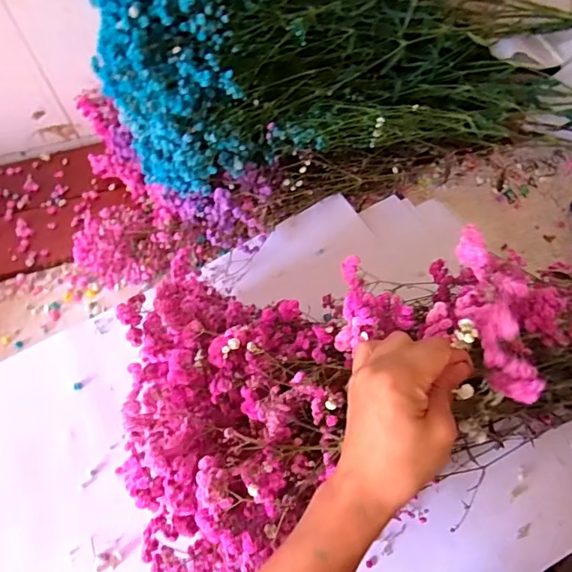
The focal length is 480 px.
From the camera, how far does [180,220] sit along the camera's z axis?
694mm

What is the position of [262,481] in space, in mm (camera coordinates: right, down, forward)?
(-17, 152, 373)

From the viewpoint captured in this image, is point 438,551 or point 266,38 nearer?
point 438,551

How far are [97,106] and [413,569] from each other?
0.798m

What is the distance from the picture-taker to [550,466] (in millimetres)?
476

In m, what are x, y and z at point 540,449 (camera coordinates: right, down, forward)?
(0.271, 0.173, 0.482)

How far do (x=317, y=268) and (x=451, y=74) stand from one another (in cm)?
39.5

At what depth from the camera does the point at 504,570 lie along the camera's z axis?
1.445ft

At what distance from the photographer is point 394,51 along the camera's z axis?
2.272 ft

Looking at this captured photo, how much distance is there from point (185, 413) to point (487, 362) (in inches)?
9.63

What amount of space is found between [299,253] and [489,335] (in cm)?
36.4

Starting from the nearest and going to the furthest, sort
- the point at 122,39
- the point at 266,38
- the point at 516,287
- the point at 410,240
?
the point at 516,287, the point at 122,39, the point at 266,38, the point at 410,240

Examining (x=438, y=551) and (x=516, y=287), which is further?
(x=438, y=551)

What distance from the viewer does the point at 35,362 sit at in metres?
0.634

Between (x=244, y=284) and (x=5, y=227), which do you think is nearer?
(x=244, y=284)

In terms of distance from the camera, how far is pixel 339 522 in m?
0.289

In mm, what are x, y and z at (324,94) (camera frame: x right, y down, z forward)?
(56, -265, 669)

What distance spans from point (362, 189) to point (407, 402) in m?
0.506

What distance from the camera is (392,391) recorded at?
0.297 metres

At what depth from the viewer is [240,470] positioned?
1.228 ft

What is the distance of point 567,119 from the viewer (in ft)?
2.455

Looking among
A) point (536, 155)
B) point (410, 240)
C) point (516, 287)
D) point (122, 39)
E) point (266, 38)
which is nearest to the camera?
point (516, 287)

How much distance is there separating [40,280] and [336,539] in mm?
593
